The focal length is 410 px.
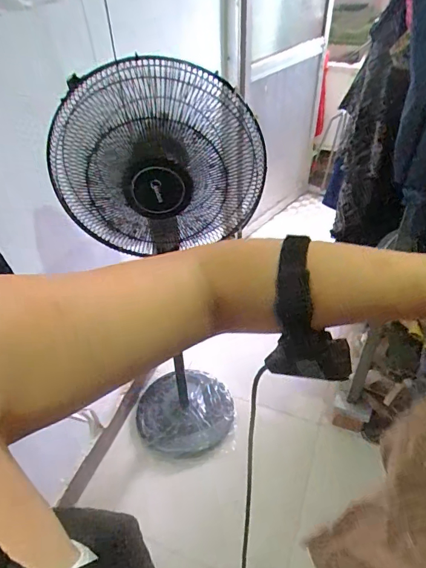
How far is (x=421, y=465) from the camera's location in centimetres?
48.2

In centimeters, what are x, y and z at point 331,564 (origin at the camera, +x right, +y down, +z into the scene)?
(23.1, 54.7, 80.3)

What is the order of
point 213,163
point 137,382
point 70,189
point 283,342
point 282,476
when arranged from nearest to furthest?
point 283,342, point 213,163, point 70,189, point 282,476, point 137,382

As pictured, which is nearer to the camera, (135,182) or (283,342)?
(283,342)

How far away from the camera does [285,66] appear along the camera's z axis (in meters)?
2.055

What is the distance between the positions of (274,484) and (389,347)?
639 millimetres

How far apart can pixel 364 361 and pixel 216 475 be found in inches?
26.79

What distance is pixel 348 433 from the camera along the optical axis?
1.523 m

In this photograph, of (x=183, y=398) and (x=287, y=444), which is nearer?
(x=287, y=444)

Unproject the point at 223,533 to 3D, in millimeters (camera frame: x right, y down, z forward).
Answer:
(35, 834, 1374)

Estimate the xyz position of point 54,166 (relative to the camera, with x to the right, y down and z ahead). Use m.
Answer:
(-0.327, -0.242, 0.847)

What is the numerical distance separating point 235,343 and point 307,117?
158.6 cm

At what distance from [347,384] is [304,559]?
0.600 meters

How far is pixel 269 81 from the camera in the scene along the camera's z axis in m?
2.046

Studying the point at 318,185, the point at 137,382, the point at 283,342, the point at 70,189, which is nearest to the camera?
the point at 283,342

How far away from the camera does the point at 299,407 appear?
160.2cm

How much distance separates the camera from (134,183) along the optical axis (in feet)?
2.715

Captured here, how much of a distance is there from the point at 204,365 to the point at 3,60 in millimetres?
1331

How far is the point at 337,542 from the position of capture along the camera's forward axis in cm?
77.8

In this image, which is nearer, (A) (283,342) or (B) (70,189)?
(A) (283,342)

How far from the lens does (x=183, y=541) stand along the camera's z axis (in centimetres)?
137.4

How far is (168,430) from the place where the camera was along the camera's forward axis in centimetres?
160.1

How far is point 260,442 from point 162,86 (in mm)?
1270
